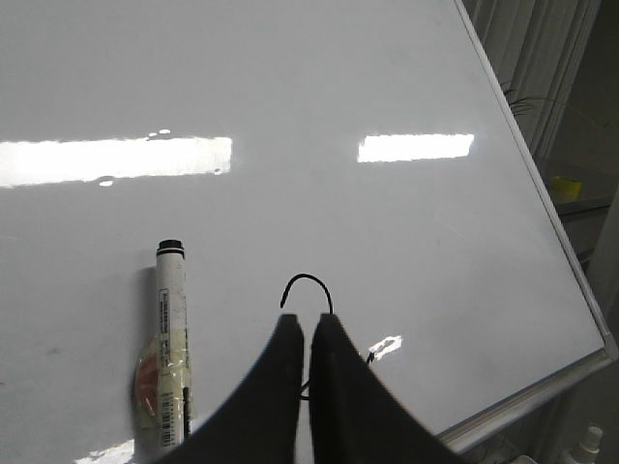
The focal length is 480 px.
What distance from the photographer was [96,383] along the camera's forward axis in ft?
0.797

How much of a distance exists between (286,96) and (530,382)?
34.6cm

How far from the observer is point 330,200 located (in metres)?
0.383

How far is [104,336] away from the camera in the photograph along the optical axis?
0.830 feet

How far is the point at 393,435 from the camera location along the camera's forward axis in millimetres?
68

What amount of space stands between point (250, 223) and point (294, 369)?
0.820 feet

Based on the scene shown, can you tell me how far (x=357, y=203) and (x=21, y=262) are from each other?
244 mm

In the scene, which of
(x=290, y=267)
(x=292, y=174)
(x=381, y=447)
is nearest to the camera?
(x=381, y=447)

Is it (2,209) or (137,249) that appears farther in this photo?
(137,249)

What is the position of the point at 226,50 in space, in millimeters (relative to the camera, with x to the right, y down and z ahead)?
(-65, -127, 376)

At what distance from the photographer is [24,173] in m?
0.260

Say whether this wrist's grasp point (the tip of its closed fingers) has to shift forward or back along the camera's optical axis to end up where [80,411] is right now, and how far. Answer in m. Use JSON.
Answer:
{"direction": "forward", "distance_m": 0.119}

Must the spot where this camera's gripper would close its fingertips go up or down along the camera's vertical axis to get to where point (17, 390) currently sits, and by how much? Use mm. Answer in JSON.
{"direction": "down", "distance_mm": 50}

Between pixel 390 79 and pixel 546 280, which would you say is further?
pixel 546 280

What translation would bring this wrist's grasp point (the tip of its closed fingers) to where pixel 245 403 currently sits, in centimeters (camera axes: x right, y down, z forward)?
(-1.0, -0.3, -4.1)

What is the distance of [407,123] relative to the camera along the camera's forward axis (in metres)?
0.485

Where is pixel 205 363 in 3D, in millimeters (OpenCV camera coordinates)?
(-61, 88, 279)

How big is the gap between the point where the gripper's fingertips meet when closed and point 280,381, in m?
0.035

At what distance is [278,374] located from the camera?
84mm

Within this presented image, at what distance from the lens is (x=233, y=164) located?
0.341 m

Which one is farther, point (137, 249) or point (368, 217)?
point (368, 217)

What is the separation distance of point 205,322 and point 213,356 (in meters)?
0.020

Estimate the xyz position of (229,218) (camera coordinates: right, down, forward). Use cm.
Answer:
(-5.5, 0.4, 32.3)

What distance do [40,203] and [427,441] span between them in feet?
0.834

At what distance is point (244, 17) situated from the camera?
40.1cm

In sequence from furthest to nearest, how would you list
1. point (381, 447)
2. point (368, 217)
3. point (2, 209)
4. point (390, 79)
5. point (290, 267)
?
point (390, 79) → point (368, 217) → point (290, 267) → point (2, 209) → point (381, 447)

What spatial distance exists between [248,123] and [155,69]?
2.91 inches
